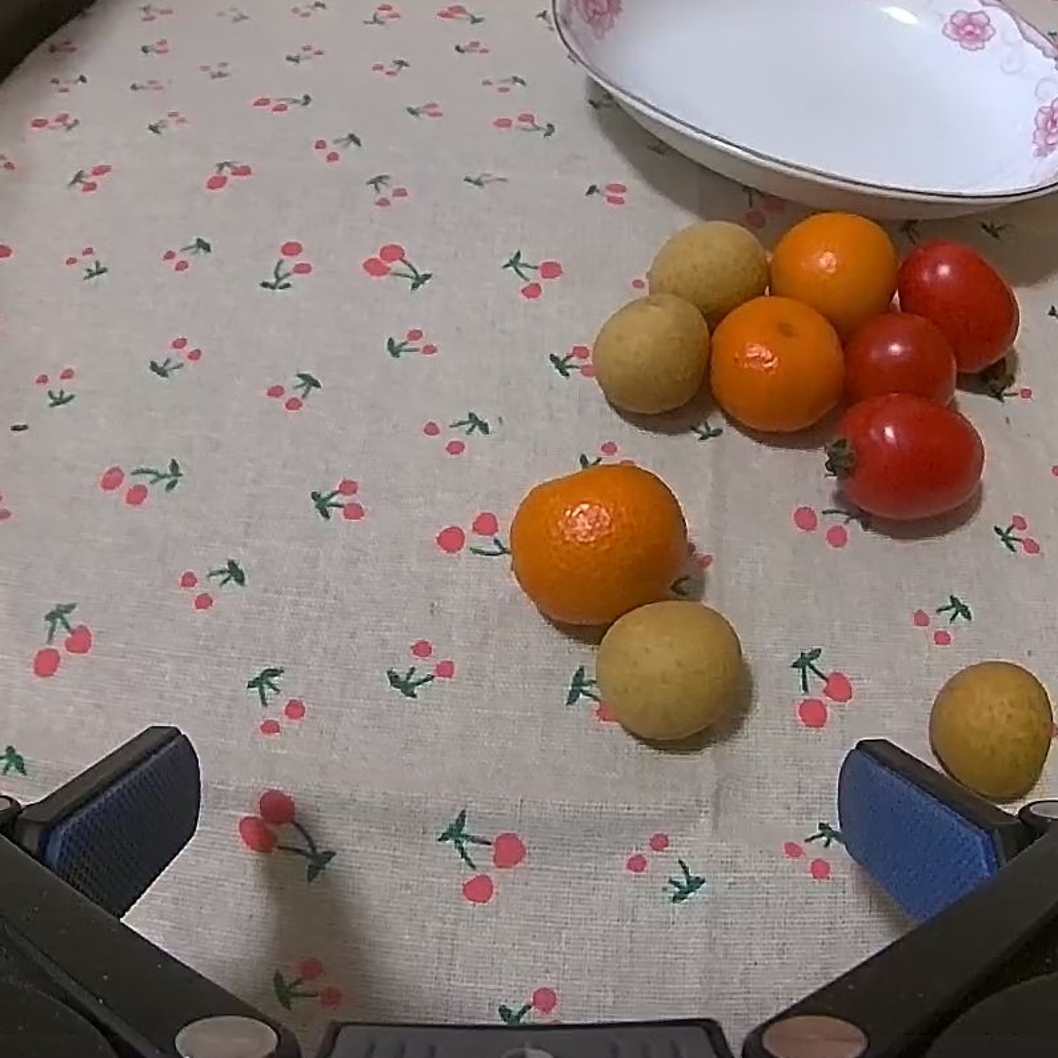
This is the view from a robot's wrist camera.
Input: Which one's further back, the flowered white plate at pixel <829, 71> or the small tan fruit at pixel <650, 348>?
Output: the flowered white plate
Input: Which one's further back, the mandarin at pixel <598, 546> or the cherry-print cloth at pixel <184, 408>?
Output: the cherry-print cloth
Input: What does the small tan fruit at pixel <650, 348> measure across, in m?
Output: 0.026 m
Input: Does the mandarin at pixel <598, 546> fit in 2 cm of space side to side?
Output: nope
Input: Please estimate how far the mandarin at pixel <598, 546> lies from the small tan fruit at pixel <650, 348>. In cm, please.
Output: 6.0 cm
